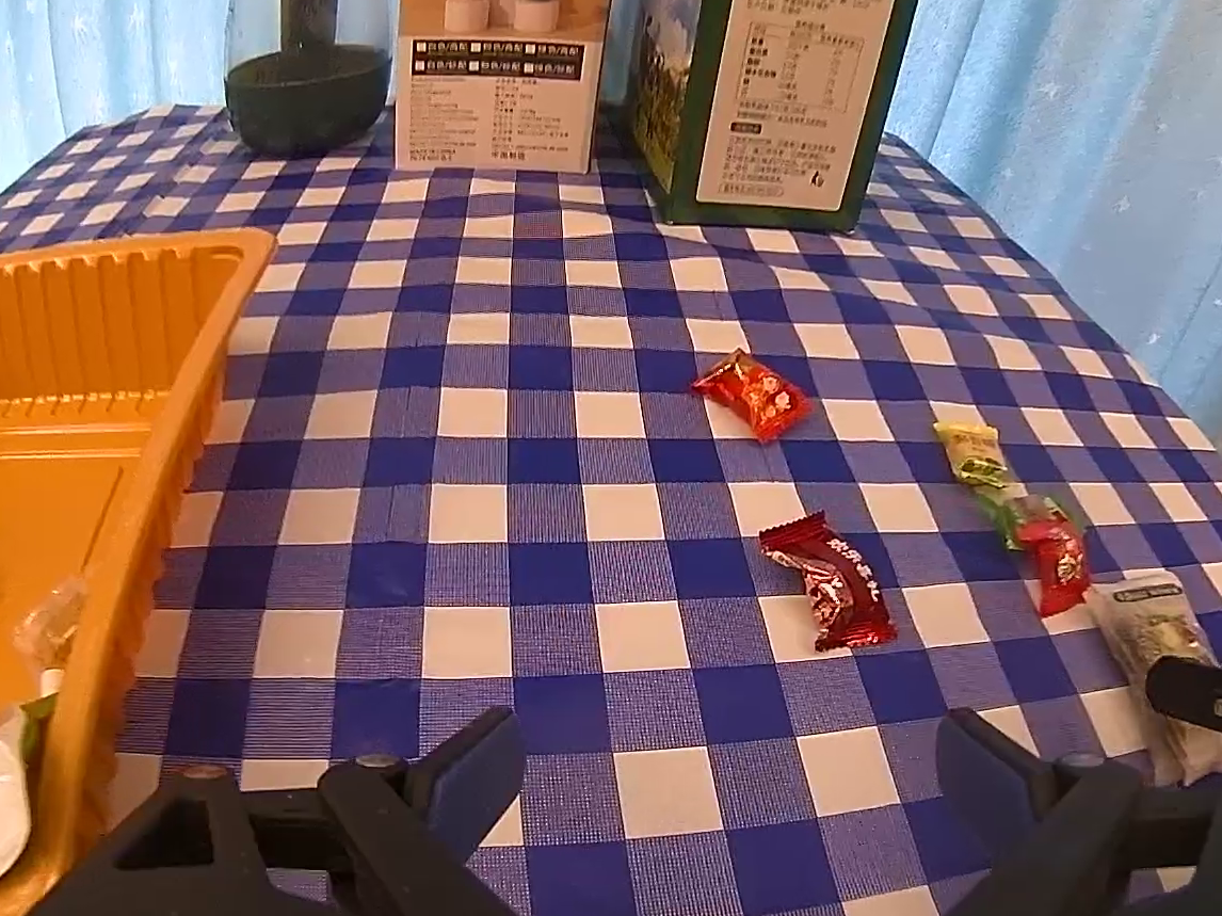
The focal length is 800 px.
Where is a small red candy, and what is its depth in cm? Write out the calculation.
Location: (738, 383)
Edge pixels: (716, 366), (791, 424)
Size in the image = √((791 - 716)² + (424 - 366)²) = 95 px
Actual size ≈ 4.1 cm
Depth = focal length × actual size / size in the image = 800 × 4.1 / 95 = 34.5 cm
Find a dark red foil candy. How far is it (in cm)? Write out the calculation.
Location: (845, 595)
Edge pixels: (795, 521), (863, 645)
Size in the image = √((863 - 795)² + (645 - 521)²) = 141 px
Actual size ≈ 5.1 cm
Depth = focal length × actual size / size in the image = 800 × 5.1 / 141 = 28.9 cm
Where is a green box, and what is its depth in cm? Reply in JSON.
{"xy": [773, 22], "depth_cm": 37.2}
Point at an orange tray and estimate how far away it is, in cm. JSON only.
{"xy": [62, 379], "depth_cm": 26.0}
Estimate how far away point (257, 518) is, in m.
0.252
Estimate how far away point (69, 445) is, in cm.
25.0
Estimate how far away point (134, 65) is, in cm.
63.3
